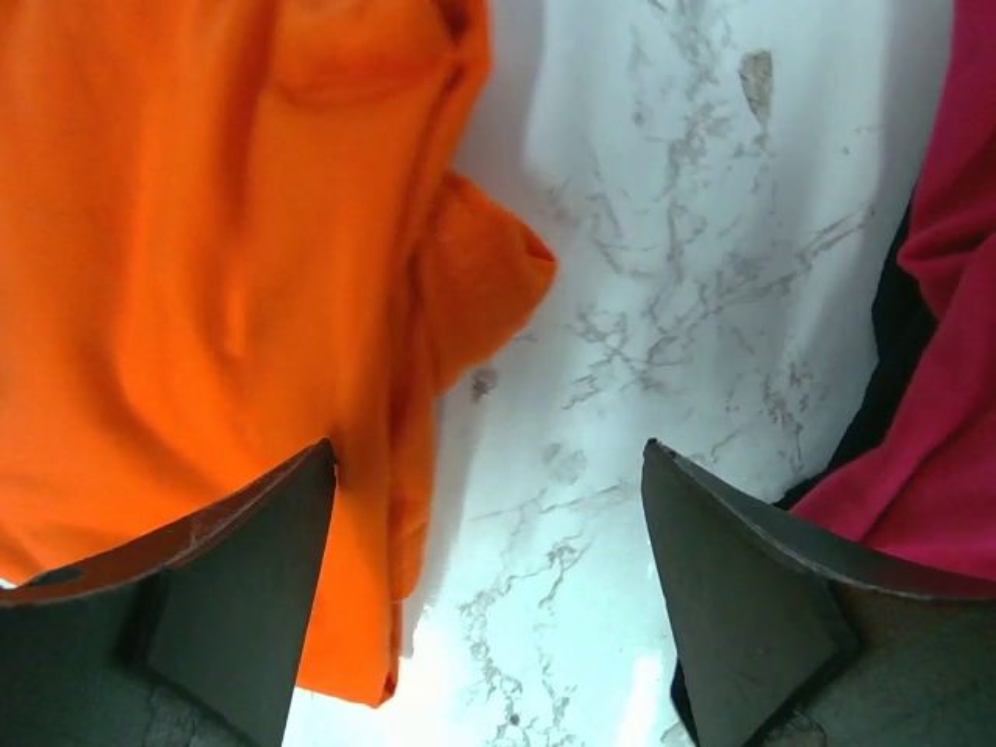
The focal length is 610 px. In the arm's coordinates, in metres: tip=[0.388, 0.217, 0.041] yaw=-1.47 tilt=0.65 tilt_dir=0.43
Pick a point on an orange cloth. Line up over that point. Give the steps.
Orange cloth: pixel (251, 265)
Spot straight below the gripper: (511, 423)
Offset right in the image: about -0.057 m
Offset up in the image: about 0.047 m
Image right, in the arm's axes = (cos(yaw), sin(yaw)) = (cos(-1.47), sin(-1.47)) = (0.101, -0.995)
Image up, in the arm's axes = (-sin(yaw), cos(yaw)) = (0.995, 0.101)
Move = offset right * image right + offset up * image up = -0.057 * (0.101, -0.995) + 0.047 * (0.995, 0.101) = (0.041, 0.061) m
New position = tip + move = (0.388, 0.217) + (0.041, 0.061) = (0.429, 0.278) m
Length of the move = sqrt(0.041^2 + 0.061^2) = 0.073 m
Lined up before the move (within 0.02 m)? 0.073 >= 0.02, so no
